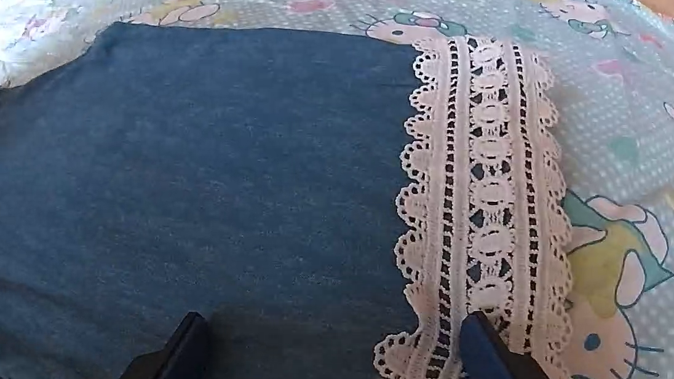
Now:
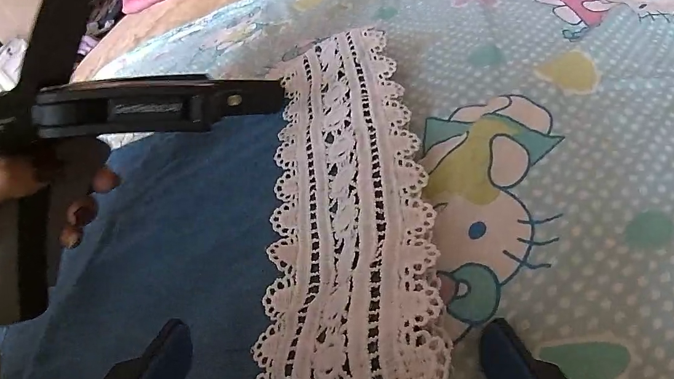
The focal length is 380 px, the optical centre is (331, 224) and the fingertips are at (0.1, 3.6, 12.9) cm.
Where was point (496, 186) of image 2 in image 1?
[616, 303]
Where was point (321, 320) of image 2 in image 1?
out of view
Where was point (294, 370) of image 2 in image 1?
out of view
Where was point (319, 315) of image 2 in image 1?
out of view
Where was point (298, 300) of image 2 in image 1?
[421, 372]
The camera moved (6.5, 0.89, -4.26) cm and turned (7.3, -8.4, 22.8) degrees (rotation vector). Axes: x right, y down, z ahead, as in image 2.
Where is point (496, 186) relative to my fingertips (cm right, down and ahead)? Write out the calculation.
Same point in image 1: (616, 303)
Lens distortion: too large to triangulate
Estimated depth ≈ 13.4 cm
Right of the camera ≈ 6.3 cm
Down from the camera ≈ -1.4 cm
Offset = (right, down, depth) - fingertips = (6.3, -1.4, 13.4) - (0.1, 3.6, 12.9) = (6.2, -5.0, 0.5) cm
Between the fingers? no
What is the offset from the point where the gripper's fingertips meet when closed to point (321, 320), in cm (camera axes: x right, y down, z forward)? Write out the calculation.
Same point in image 1: out of view, so can't triangulate
Estimated depth ≈ 12.0 cm
Right of the camera = (x - centre x) * depth / focal length = (321 - 331) * 12.0 / 380 = -0.3 cm
Down from the camera = (y - centre y) * depth / focal length = (320 - 224) * 12.0 / 380 = 3.0 cm
Offset = (right, down, depth) - fingertips = (-0.3, 3.0, 12.0) - (0.1, 3.6, 12.9) = (-0.4, -0.6, -0.9) cm
Between the fingers? yes
